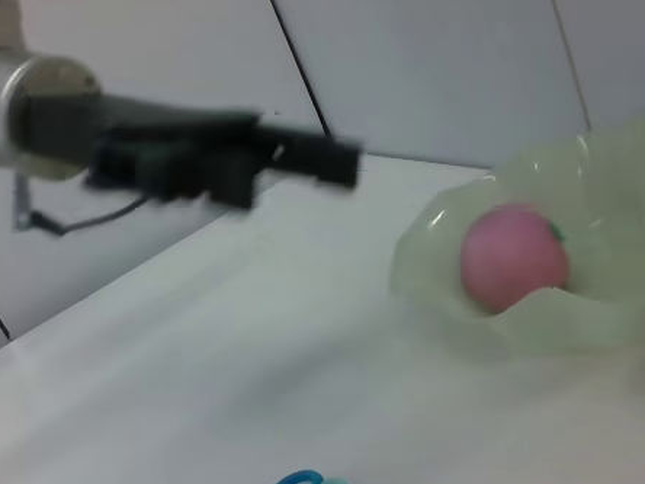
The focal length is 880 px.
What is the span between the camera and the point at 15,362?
2.587ft

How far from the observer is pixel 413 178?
0.807 m

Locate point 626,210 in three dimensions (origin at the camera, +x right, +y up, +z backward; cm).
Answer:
(18.9, 2.0, -56.3)

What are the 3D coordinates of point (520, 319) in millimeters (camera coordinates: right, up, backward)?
(99, -39, -445)

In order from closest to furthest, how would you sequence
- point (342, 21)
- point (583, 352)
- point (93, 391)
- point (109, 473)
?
point (583, 352) → point (109, 473) → point (93, 391) → point (342, 21)

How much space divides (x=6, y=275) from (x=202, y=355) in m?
0.301

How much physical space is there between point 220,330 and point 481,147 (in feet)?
0.874

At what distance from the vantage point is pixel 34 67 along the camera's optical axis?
0.421 metres

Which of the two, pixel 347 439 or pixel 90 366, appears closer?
pixel 347 439

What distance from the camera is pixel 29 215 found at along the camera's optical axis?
85.1 centimetres

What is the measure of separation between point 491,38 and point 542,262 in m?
0.226

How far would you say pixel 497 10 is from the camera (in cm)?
64.2

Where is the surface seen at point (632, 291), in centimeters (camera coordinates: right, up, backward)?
(17.3, -2.8, -50.4)

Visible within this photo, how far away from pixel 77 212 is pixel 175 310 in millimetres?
190

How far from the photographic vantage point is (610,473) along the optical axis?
1.289ft

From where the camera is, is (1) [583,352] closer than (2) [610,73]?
Yes

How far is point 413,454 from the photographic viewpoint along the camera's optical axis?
0.456 metres

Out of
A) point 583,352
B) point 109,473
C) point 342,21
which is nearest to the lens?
point 583,352

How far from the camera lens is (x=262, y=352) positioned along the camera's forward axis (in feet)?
2.036

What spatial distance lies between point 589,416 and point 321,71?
21.94 inches

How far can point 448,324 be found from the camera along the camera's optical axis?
558mm

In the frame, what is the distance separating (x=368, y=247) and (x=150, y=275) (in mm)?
252
